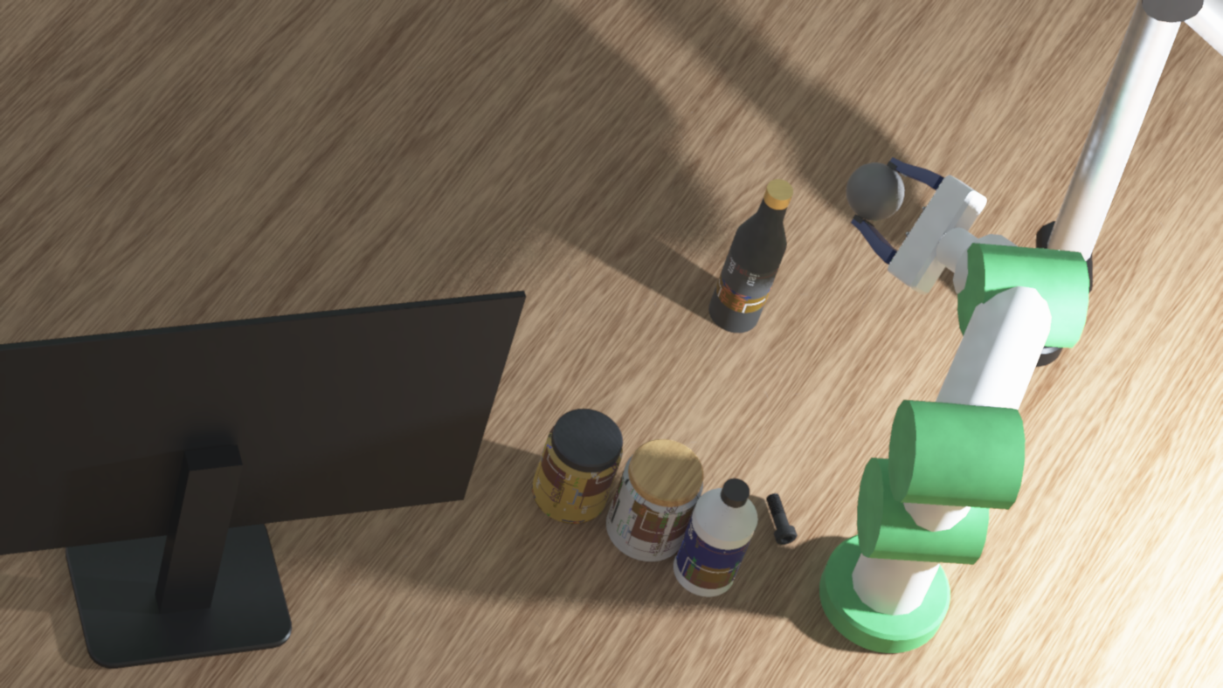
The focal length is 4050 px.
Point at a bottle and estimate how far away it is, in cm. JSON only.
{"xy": [716, 540], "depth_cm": 435.7}
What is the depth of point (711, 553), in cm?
437.7
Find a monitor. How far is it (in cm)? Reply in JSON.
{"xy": [233, 455], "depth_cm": 408.7}
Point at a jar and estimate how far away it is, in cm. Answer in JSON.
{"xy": [655, 500], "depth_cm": 436.3}
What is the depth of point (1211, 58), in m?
5.079
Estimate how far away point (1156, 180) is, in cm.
493.9
